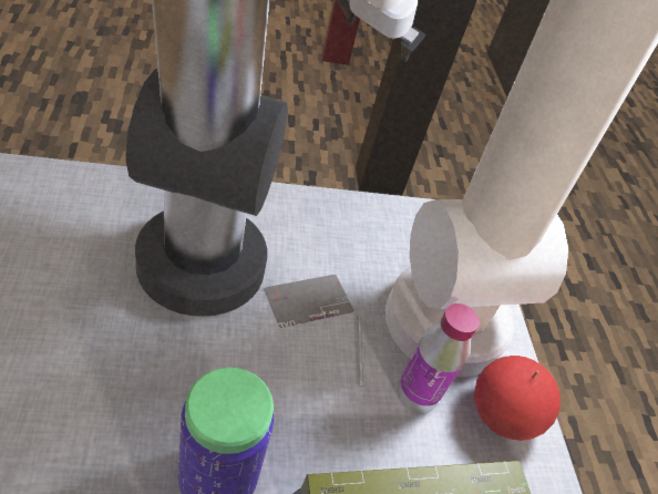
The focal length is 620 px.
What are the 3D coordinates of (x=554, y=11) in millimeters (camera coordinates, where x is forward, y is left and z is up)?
(428, -155, 162)

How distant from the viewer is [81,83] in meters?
2.144

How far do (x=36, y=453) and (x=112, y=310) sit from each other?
151mm

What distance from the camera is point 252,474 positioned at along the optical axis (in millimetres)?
464

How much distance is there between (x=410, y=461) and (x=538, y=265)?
0.212 metres

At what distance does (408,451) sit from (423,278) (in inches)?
6.33

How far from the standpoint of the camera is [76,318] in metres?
0.599

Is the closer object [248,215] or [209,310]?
[209,310]

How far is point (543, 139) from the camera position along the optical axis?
1.526 feet

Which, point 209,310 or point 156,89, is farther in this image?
point 209,310

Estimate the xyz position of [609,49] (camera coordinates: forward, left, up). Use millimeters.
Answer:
(411, -186, 131)

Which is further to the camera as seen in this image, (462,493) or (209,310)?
(209,310)

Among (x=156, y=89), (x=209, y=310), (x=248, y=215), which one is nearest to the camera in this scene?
(x=156, y=89)

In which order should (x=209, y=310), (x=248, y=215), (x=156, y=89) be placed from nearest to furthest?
1. (x=156, y=89)
2. (x=209, y=310)
3. (x=248, y=215)

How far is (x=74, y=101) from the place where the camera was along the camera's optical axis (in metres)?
2.072

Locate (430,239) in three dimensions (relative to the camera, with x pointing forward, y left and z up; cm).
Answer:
(58.3, -9.5, 0.7)

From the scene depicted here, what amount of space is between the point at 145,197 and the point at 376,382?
34.1 cm

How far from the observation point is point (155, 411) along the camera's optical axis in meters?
0.551

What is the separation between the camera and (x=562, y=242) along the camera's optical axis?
56.4 cm

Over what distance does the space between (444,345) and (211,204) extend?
0.238 m

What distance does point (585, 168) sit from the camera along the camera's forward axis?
94.54 inches

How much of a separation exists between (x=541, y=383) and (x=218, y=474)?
300mm

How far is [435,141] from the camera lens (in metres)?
2.329
